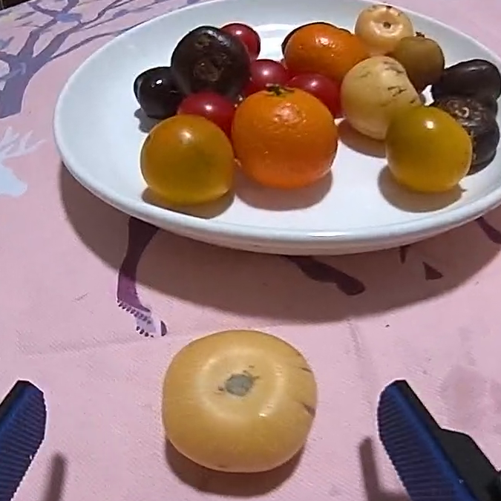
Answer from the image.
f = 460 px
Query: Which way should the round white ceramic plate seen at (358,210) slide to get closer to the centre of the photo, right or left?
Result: left
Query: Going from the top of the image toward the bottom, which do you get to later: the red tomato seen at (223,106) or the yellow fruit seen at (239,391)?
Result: the yellow fruit
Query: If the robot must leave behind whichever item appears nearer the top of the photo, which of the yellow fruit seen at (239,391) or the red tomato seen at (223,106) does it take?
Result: the yellow fruit
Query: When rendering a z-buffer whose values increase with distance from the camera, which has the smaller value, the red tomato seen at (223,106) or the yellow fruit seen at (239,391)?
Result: the yellow fruit
